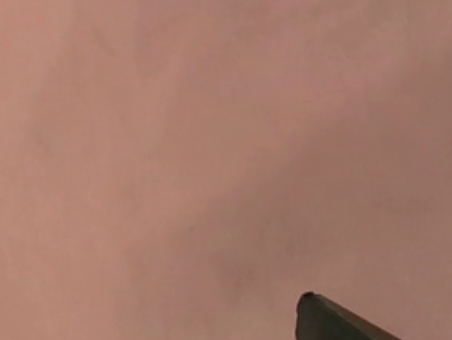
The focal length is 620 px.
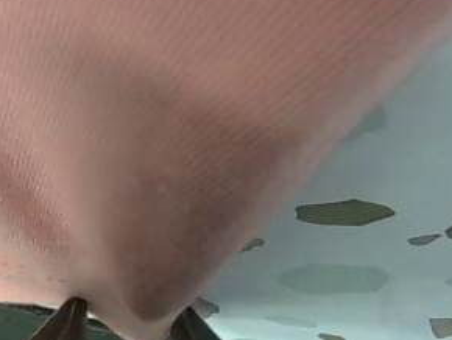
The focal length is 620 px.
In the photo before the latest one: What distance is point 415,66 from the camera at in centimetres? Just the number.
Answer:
25.9
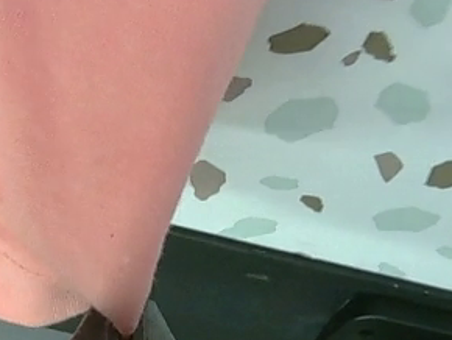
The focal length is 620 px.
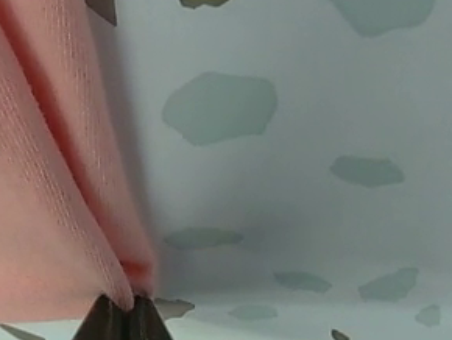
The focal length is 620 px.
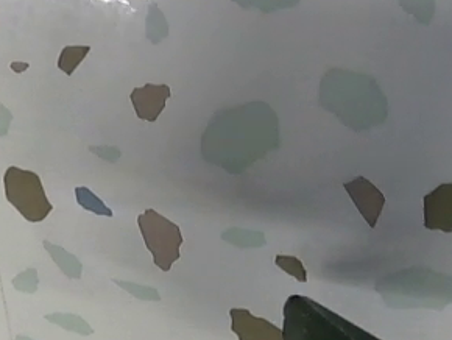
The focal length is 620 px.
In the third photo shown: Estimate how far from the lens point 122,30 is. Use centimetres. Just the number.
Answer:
13.2
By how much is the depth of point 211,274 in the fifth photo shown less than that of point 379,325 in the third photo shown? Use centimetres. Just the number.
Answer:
7.9
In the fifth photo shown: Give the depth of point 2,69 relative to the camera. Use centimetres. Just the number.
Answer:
14.8
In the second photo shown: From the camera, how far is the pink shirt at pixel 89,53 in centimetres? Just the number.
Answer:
7.3
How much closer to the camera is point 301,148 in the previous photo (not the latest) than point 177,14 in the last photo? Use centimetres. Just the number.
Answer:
2.5
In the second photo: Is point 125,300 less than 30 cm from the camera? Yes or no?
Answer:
Yes.
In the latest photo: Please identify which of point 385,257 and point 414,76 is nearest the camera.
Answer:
point 414,76
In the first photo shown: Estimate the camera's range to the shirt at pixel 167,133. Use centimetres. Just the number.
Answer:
28.0
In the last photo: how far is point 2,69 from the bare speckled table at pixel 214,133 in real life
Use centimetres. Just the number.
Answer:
5.5
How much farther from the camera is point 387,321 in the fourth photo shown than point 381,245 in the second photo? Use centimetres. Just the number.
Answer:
3.6
